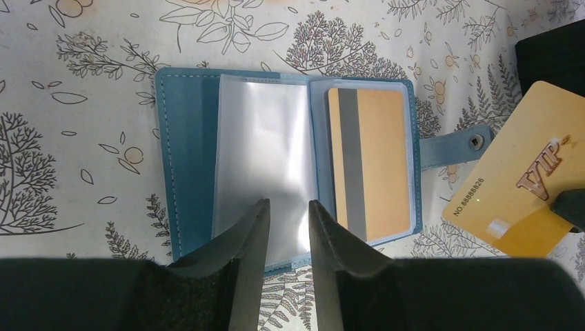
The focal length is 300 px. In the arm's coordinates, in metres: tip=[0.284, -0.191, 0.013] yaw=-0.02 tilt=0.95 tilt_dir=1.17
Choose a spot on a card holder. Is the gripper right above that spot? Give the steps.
Card holder: pixel (190, 158)
Where the gripper would land: (285, 204)
Offset right in the picture ≈ -0.046 m
Offset up in the picture ≈ 0.023 m
Picture right, in the arm's axes = (cos(yaw), sin(yaw)) = (cos(-0.02), sin(-0.02)) = (1.000, -0.020)
Picture up, in the arm's axes = (-sin(yaw), cos(yaw)) = (0.020, 1.000)
Move = offset right · picture right + offset up · picture up = -0.046 · (1.000, -0.020) + 0.023 · (0.020, 1.000) = (-0.046, 0.024) m
New position = tip + move = (0.284, -0.191) + (-0.046, 0.024) = (0.238, -0.167) m
Distance to move = √((-0.046)² + 0.024²) = 0.052 m
Lined up (within 0.02 m)? 0.052 ≥ 0.02, so no
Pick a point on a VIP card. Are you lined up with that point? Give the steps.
VIP card: pixel (517, 193)
Where the gripper would land: (285, 204)
Offset right in the picture ≈ 0.108 m
Offset up in the picture ≈ 0.006 m
Picture right, in the arm's axes = (cos(yaw), sin(yaw)) = (cos(-0.02), sin(-0.02)) = (1.000, -0.020)
Picture up, in the arm's axes = (-sin(yaw), cos(yaw)) = (0.020, 1.000)
Move = offset right · picture right + offset up · picture up = 0.108 · (1.000, -0.020) + 0.006 · (0.020, 1.000) = (0.108, 0.004) m
New position = tip + move = (0.284, -0.191) + (0.108, 0.004) = (0.392, -0.187) m
Distance to move = √(0.108² + 0.004²) = 0.108 m
Lined up (within 0.02 m)? 0.108 ≥ 0.02, so no
